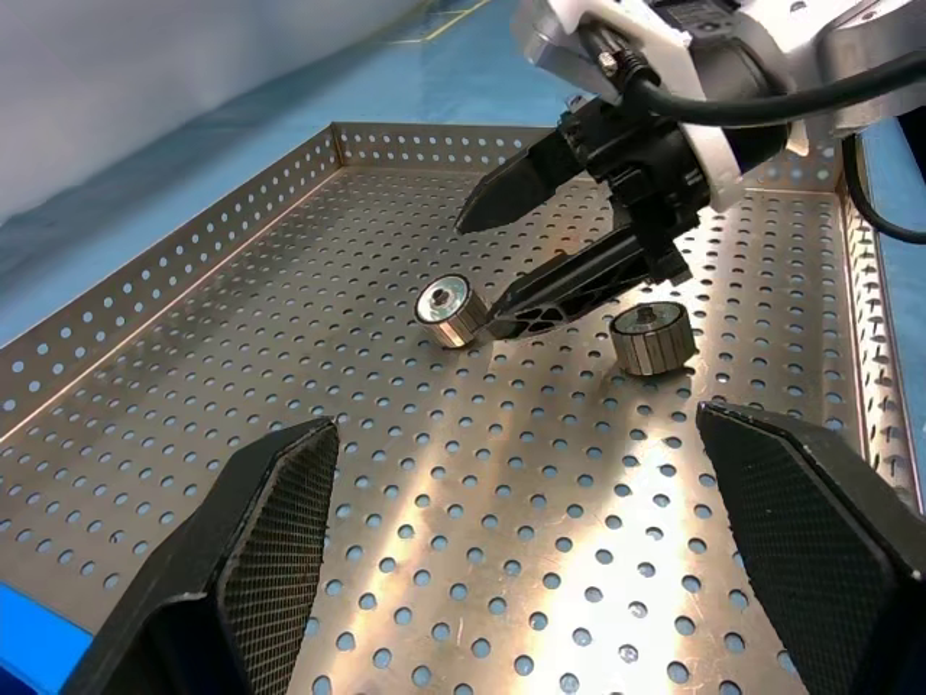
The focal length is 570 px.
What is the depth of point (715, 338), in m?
0.285
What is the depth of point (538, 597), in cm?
20.0
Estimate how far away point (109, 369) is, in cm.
33.7
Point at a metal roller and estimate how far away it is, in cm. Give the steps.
Position in the image: (654, 339)
Endpoints: (615, 347), (691, 329)
Apparent size = sqrt((691 - 615)^2 + (347 - 329)^2) = 78 px
Actual size ≈ 3.5 cm
Depth = focal length * actual size / apparent size = 570 * 3.5 / 78 = 25.6 cm
